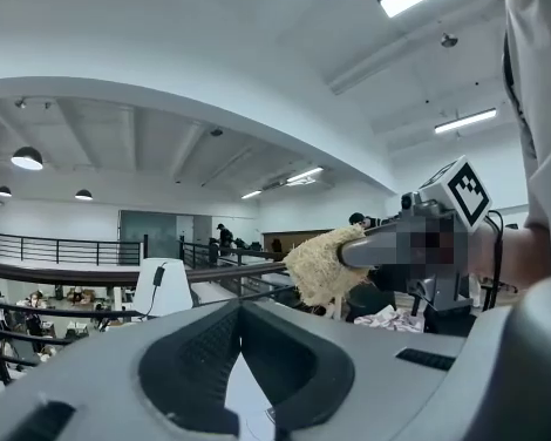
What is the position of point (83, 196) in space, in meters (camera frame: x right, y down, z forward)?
(-5.185, -0.646, 3.100)

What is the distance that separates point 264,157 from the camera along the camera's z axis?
493.8 centimetres

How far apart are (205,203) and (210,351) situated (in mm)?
6922

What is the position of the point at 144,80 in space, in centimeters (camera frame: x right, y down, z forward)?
(-82.3, -95.1, 77.6)

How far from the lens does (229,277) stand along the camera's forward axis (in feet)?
3.755

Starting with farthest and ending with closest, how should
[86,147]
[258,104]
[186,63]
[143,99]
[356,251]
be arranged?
[86,147], [258,104], [186,63], [143,99], [356,251]

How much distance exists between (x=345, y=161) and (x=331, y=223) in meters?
3.342

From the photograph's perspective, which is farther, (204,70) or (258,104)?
(258,104)

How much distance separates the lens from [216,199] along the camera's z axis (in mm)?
6623

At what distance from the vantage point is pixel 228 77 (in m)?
1.252

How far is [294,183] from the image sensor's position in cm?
557.9

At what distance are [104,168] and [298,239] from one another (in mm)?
7101

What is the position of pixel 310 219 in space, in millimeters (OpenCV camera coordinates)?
(1151, -18, 5950)

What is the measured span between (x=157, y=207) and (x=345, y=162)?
19.187 feet

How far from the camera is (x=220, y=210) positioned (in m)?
6.682

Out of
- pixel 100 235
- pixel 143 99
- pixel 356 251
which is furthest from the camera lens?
pixel 100 235

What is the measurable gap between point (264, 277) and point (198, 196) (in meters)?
4.879

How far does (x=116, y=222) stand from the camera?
14.673 ft

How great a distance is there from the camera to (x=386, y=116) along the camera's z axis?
332.7 centimetres

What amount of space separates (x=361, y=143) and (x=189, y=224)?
6.103m

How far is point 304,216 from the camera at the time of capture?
6.076m

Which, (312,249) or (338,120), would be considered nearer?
(312,249)

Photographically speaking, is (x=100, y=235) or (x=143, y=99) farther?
(x=100, y=235)
